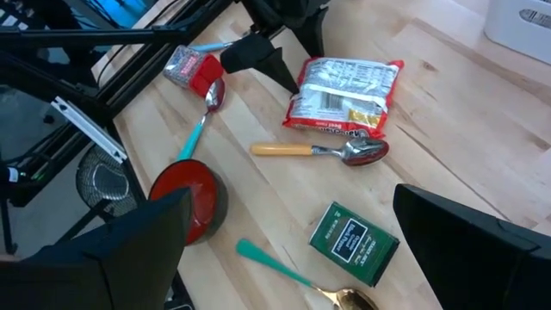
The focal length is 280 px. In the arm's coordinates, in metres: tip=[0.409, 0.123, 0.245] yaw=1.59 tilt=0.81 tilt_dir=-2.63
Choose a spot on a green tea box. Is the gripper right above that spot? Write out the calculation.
Green tea box: pixel (355, 244)
Spot straight below the gripper: (376, 232)
Gap right in the image ≈ -0.023 m
Gap up in the image ≈ -0.012 m
Image right, in the arm's axes = (cos(yaw), sin(yaw)) = (cos(1.59), sin(1.59)) = (-0.019, 1.000)
Image up, in the arm's axes = (-sin(yaw), cos(yaw)) = (-1.000, -0.019)
Move = gap right * image right + gap up * image up = -0.023 * (-0.019, 1.000) + (-0.012) * (-1.000, -0.019) = (0.012, -0.023) m
Goal = tip + move = (0.409, 0.123) + (0.012, -0.023) = (0.421, 0.100) m
Length of the move = sqrt(0.012^2 + (-0.023)^2) = 0.026 m
Lined up (within 0.02 m)? 0.026 >= 0.02, so no
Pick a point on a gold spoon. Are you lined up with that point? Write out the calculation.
Gold spoon: pixel (349, 298)
Spot straight below the gripper: (376, 232)
Gap right in the image ≈ -0.036 m
Gap up in the image ≈ -0.067 m
Image right, in the arm's axes = (cos(yaw), sin(yaw)) = (cos(1.59), sin(1.59)) = (-0.019, 1.000)
Image up, in the arm's axes = (-sin(yaw), cos(yaw)) = (-1.000, -0.019)
Move = gap right * image right + gap up * image up = -0.036 * (-0.019, 1.000) + (-0.067) * (-1.000, -0.019) = (0.068, -0.035) m
Goal = tip + move = (0.409, 0.123) + (0.068, -0.035) = (0.477, 0.088) m
Length of the move = sqrt(0.068^2 + (-0.035)^2) = 0.076 m
Lined up (within 0.02 m)? 0.076 >= 0.02, so no
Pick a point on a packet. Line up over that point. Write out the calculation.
Packet: pixel (339, 104)
Spot straight below the gripper: (376, 232)
Gap right in the image ≈ -0.026 m
Gap up in the image ≈ 0.155 m
Image right, in the arm's axes = (cos(yaw), sin(yaw)) = (cos(1.59), sin(1.59)) = (-0.019, 1.000)
Image up, in the arm's axes = (-sin(yaw), cos(yaw)) = (-1.000, -0.019)
Move = gap right * image right + gap up * image up = -0.026 * (-0.019, 1.000) + 0.155 * (-1.000, -0.019) = (-0.155, -0.029) m
Goal = tip + move = (0.409, 0.123) + (-0.155, -0.029) = (0.254, 0.094) m
Length of the move = sqrt((-0.155)^2 + (-0.029)^2) = 0.158 m
Already lined up (within 0.02 m)? 0.158 >= 0.02, so no
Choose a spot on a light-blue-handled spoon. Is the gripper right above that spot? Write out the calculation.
Light-blue-handled spoon: pixel (217, 89)
Spot straight below the gripper: (376, 232)
Gap right in the image ≈ -0.226 m
Gap up in the image ≈ 0.233 m
Image right, in the arm's axes = (cos(yaw), sin(yaw)) = (cos(1.59), sin(1.59)) = (-0.019, 1.000)
Image up, in the arm's axes = (-sin(yaw), cos(yaw)) = (-1.000, -0.019)
Move = gap right * image right + gap up * image up = -0.226 * (-0.019, 1.000) + 0.233 * (-1.000, -0.019) = (-0.229, -0.230) m
Goal = tip + move = (0.409, 0.123) + (-0.229, -0.230) = (0.180, -0.107) m
Length of the move = sqrt((-0.229)^2 + (-0.230)^2) = 0.325 m
Lined up (within 0.02 m)? 0.325 >= 0.02, so no
